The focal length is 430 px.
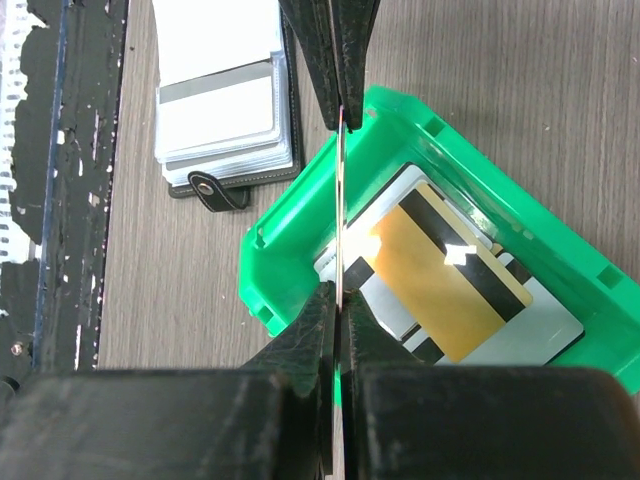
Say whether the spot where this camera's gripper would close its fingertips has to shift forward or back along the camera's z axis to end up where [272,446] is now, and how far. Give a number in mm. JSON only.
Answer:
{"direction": "back", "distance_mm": 112}

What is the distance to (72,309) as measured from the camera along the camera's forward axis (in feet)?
1.15

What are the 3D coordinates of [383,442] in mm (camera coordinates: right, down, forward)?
(5, 15, 32)

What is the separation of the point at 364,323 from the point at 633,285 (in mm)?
112

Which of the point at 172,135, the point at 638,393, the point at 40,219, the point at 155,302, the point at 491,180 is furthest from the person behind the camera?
the point at 40,219

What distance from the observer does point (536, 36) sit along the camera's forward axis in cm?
23.5

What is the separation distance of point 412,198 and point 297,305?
0.09 metres

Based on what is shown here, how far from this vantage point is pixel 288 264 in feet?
0.82

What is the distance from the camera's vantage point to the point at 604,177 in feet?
0.72

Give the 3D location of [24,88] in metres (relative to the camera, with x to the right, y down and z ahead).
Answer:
(-0.245, -0.126, 0.375)

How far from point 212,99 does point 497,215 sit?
0.642 feet

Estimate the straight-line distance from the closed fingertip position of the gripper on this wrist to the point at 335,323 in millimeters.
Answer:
39

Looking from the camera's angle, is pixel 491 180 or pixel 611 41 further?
pixel 611 41

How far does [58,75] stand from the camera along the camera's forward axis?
36.2cm

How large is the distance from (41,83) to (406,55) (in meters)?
0.30

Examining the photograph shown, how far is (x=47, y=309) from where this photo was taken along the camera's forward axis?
14.19 inches

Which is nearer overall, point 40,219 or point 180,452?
point 180,452

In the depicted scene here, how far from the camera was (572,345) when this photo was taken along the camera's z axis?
206 mm

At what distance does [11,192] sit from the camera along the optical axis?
37.5 centimetres

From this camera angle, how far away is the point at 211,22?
29.9 cm

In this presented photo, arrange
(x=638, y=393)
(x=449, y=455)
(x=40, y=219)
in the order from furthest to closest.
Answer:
(x=40, y=219), (x=638, y=393), (x=449, y=455)

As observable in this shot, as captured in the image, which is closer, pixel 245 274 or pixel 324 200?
pixel 245 274

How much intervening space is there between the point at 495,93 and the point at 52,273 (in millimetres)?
355

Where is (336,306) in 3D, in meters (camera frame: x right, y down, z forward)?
(0.005, 0.019, 0.124)

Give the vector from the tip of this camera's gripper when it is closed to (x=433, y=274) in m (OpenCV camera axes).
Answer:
(0.055, -0.001, 0.081)

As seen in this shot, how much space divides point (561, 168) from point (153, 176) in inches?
10.79

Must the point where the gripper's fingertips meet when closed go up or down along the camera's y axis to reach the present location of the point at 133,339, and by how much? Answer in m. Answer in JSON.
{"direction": "down", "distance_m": 0.054}
